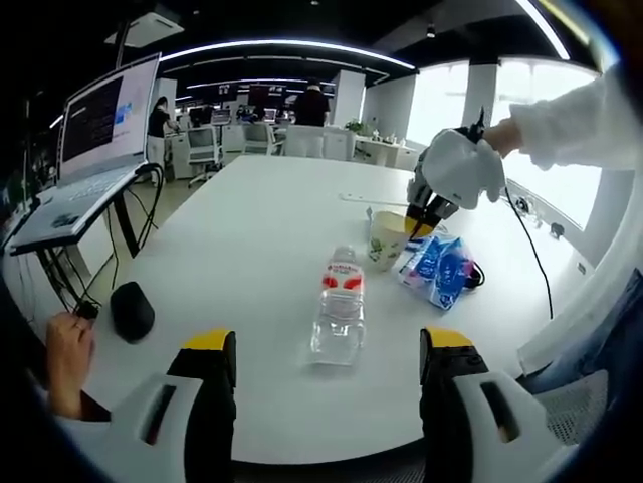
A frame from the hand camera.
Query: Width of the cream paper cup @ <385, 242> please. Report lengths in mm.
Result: About 60 mm across.
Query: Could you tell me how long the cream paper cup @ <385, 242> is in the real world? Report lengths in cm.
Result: I make the cream paper cup @ <385, 242> about 10 cm.
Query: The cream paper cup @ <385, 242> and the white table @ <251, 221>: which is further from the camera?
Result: That would be the white table.
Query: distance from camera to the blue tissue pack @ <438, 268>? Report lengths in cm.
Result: Maybe 30 cm.
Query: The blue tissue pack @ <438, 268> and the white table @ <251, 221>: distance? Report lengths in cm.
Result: Looks like 37 cm.
